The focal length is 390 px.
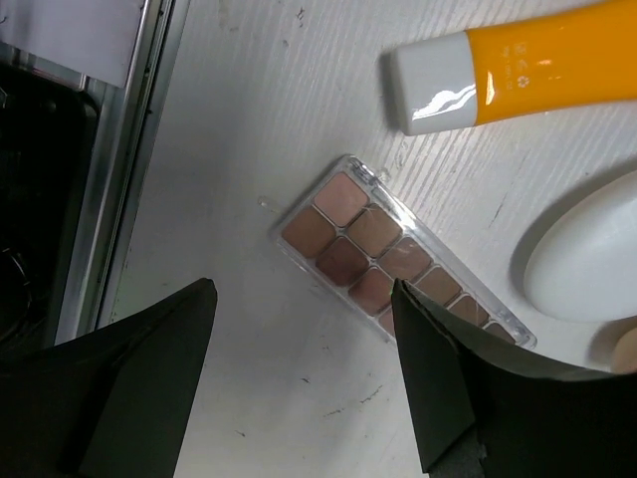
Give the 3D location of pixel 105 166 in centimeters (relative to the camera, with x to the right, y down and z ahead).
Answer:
(-9.5, -3.5, 17.2)

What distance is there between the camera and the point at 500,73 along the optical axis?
14.2cm

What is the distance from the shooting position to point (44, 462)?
0.205 feet

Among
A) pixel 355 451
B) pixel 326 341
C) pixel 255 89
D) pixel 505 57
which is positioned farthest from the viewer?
pixel 355 451

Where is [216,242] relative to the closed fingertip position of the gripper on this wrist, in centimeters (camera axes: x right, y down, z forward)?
(-4.2, -1.8, 3.5)

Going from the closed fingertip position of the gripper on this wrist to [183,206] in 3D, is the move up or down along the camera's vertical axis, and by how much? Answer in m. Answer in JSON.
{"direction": "up", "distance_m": 0.034}

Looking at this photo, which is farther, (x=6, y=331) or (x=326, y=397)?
(x=326, y=397)

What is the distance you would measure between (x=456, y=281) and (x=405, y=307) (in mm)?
70

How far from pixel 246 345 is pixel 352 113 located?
125 mm

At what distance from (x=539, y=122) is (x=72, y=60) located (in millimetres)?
197

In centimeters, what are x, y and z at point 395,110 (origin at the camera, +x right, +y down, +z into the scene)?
(3.3, -5.7, 16.5)

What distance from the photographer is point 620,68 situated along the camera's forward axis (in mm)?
145

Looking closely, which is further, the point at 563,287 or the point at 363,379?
the point at 363,379

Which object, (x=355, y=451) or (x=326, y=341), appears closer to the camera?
(x=326, y=341)

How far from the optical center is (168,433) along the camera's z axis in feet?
0.350

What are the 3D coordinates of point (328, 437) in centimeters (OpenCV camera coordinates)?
(0.6, 10.8, 21.8)

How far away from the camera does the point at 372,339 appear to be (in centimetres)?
19.8

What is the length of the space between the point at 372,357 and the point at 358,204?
0.265ft

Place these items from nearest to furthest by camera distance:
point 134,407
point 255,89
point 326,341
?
point 134,407 → point 255,89 → point 326,341

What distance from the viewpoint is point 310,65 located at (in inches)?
6.31

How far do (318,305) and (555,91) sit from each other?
0.134 meters

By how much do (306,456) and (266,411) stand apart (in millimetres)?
38

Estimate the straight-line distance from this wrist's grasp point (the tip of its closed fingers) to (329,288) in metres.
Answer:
0.042

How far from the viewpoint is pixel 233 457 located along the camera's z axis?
0.224 metres

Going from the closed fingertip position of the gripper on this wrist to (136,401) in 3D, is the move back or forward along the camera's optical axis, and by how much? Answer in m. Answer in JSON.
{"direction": "back", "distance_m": 0.062}

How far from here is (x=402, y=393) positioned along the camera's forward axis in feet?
0.683

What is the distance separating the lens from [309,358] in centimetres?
20.3
